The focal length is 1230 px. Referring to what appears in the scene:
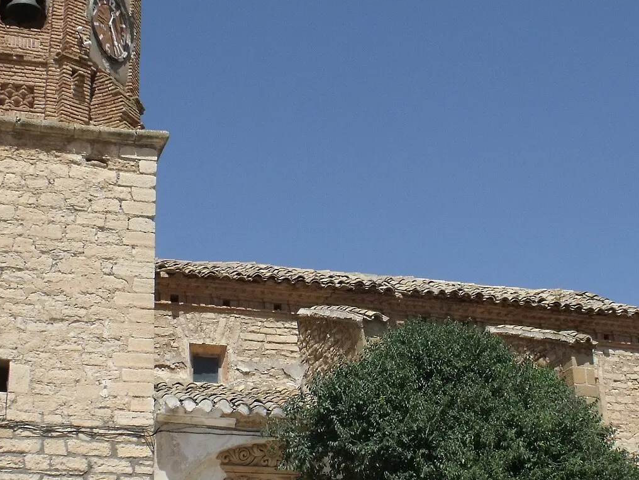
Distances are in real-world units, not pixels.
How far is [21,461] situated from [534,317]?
9969 mm

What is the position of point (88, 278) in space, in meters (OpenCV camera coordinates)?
(-2.35, 0.39, 12.57)

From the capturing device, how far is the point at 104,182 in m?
13.0

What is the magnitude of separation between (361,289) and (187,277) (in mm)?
2652

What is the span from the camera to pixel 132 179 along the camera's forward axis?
13121 millimetres

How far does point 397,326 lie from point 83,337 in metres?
5.71

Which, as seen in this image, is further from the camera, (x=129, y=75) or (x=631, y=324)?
(x=631, y=324)

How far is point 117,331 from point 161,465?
1859mm

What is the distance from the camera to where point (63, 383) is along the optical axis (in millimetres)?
12124

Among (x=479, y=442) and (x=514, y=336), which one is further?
(x=514, y=336)

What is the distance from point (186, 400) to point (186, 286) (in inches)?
153

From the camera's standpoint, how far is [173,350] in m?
17.0

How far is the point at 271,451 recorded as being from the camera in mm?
14471

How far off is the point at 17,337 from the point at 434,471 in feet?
15.0

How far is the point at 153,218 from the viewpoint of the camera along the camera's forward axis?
42.8ft

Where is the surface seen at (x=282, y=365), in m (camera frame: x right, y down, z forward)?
(-0.52, 1.77, 17.45)

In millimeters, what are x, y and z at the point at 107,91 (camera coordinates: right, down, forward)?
(-2319, -1628, 13613)

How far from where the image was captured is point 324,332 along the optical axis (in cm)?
1759

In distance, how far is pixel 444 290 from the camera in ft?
61.1

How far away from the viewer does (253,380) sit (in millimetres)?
17141
